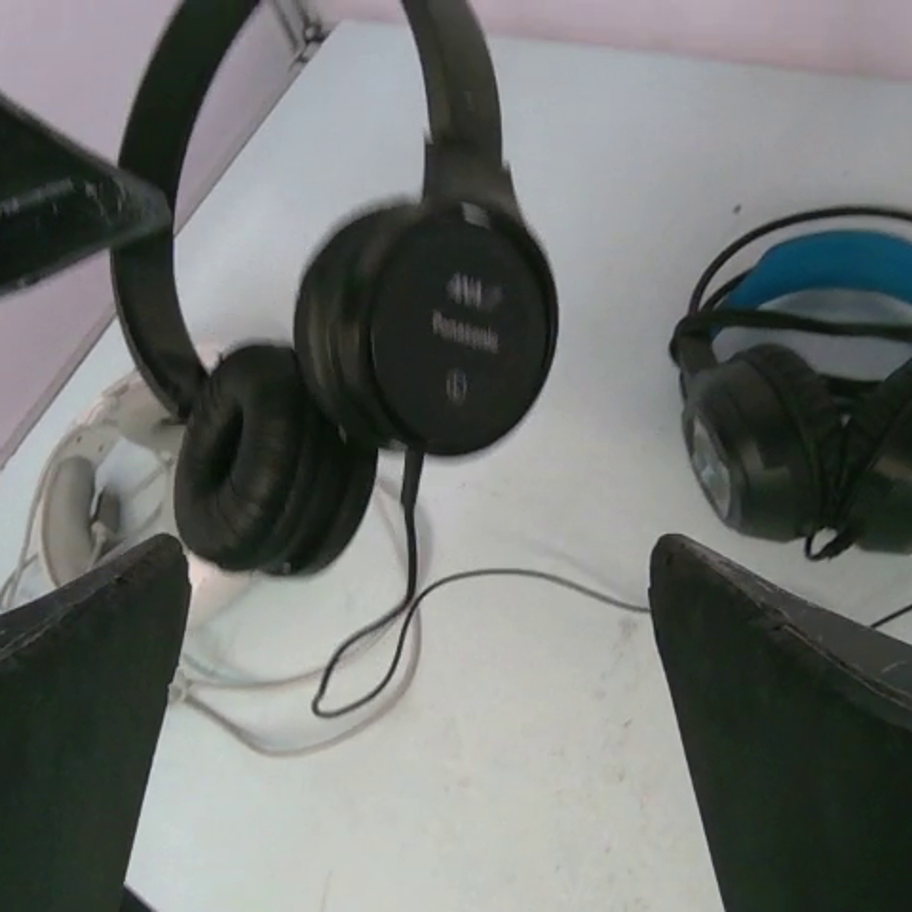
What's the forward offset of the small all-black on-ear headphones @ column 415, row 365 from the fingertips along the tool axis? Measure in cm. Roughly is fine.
6cm
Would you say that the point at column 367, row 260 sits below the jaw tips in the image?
No
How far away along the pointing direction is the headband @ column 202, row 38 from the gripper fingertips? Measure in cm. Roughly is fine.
19cm
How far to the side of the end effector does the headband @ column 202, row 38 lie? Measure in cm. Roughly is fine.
Left by 7cm
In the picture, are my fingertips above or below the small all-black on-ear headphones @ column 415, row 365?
Below
